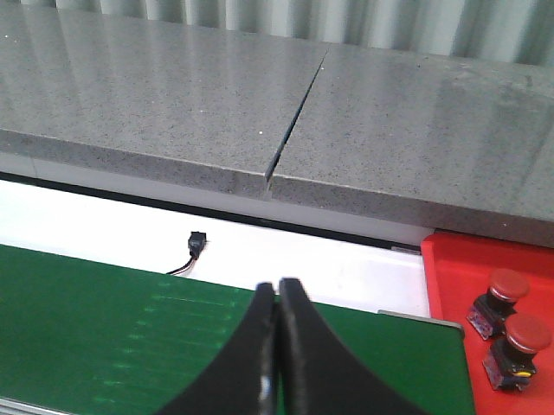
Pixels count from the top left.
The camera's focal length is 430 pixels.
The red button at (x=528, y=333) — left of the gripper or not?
no

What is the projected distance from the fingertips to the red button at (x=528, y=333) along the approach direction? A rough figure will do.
0.22 metres

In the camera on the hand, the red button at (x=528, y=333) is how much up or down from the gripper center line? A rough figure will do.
0.18 metres down

